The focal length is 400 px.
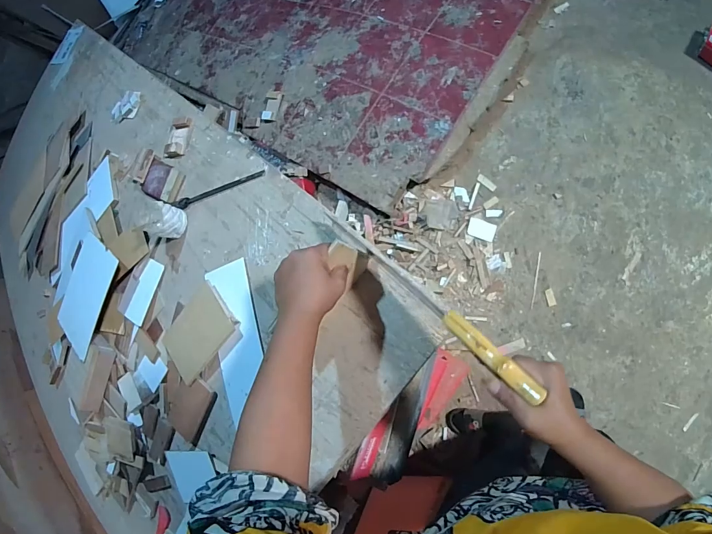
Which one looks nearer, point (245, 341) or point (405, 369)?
point (405, 369)

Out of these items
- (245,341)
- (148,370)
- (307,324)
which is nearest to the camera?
(307,324)

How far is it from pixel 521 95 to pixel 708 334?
3.446 feet

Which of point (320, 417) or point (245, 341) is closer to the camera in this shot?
point (320, 417)

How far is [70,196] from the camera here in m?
1.002

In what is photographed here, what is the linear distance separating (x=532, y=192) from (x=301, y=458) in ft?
3.662

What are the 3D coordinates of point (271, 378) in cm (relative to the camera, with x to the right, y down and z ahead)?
(-9.2, 12.0, 41.2)

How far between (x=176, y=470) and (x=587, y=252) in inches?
49.65

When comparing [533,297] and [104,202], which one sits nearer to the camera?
[104,202]

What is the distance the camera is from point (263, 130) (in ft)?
5.051

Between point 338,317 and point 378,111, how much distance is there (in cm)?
93.7

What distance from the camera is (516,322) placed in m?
1.180

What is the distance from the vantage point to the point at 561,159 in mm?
1154

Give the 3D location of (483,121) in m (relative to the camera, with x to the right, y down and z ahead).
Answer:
(0.434, -0.501, 1.260)

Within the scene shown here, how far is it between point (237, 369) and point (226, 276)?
169 mm

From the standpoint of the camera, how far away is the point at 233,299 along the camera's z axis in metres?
0.697

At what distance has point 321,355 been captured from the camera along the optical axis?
24.51 inches

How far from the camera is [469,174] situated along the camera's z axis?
4.208ft

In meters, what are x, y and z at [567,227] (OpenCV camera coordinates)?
(0.666, -0.123, 1.131)

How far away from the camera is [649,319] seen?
3.224 ft

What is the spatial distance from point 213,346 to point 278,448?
1.263 ft

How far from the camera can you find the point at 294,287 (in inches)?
18.71

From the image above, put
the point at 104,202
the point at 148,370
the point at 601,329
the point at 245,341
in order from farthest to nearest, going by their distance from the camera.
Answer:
the point at 601,329, the point at 104,202, the point at 148,370, the point at 245,341
